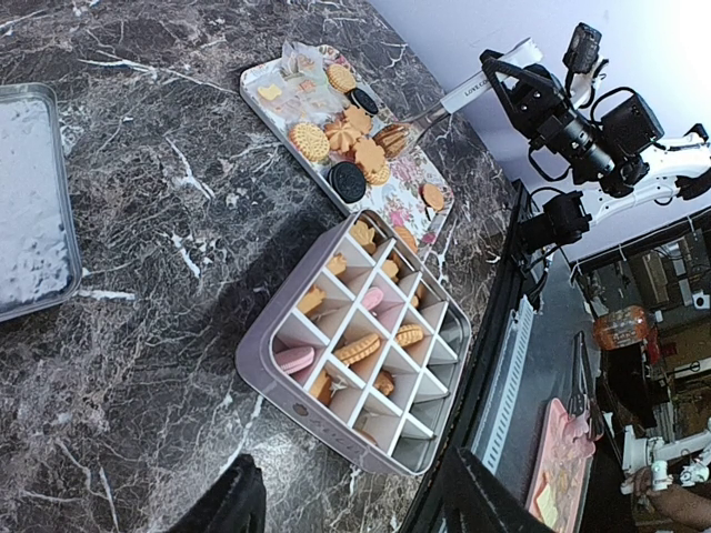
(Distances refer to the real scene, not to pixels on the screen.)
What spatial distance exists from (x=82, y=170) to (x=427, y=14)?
78.2 centimetres

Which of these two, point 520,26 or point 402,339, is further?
point 520,26

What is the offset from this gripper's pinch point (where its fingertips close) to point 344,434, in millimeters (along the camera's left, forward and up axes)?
(3, 168, -68)

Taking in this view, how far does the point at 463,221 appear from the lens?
57.6 cm

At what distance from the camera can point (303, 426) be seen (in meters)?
0.287

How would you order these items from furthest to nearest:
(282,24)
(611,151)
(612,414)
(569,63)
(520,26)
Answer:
1. (612,414)
2. (520,26)
3. (282,24)
4. (611,151)
5. (569,63)

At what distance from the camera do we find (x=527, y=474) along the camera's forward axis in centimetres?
47.5

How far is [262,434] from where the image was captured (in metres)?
0.269

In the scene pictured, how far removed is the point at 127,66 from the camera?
286 mm

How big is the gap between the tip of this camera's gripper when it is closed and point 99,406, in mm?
199

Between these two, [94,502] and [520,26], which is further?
[520,26]

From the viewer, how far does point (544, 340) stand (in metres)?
0.643

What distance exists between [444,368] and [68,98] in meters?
0.432

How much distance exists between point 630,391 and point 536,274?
10.250ft

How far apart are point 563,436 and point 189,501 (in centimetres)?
63.5

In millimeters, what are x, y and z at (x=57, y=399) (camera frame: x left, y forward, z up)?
(183, 184, -83)

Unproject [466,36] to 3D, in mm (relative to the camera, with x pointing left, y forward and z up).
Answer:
(-263, 700, 507)

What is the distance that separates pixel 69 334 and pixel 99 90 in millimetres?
211

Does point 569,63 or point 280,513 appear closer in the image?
point 280,513

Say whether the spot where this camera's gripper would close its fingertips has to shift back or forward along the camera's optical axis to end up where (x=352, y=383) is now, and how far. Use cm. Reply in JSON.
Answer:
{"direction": "forward", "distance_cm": 19.0}

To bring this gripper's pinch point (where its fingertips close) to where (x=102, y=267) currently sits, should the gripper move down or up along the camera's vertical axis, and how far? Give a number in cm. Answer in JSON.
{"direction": "up", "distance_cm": 5.5}

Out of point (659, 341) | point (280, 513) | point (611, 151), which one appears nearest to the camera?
point (280, 513)

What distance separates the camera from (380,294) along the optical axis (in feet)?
1.114

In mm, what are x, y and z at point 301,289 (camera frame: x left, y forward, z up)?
(32, 273, -15)

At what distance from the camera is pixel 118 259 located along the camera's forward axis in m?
0.241

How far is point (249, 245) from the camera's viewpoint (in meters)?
0.318

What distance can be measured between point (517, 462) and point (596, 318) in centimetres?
68.6
